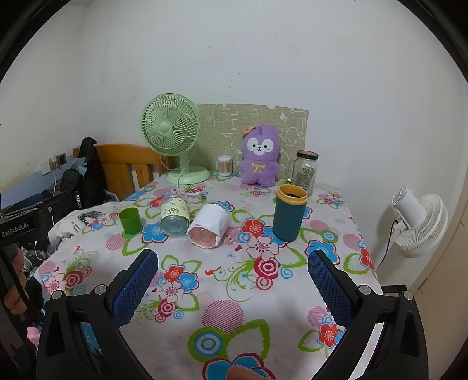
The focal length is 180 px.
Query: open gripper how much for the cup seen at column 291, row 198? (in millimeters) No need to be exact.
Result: 59 mm
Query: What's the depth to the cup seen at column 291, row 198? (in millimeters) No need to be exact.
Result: 319 mm
